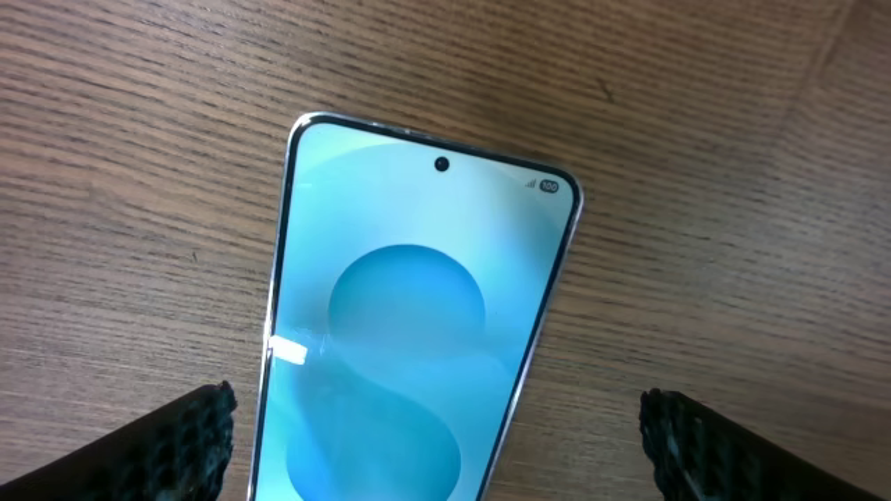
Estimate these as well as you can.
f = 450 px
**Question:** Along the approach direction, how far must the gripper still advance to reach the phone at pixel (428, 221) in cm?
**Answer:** 3.0 centimeters

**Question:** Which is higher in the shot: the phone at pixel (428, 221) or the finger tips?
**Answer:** The phone at pixel (428, 221)

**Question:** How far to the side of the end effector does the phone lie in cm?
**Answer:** Left 0.4 centimeters

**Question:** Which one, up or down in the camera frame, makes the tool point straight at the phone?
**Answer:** Up

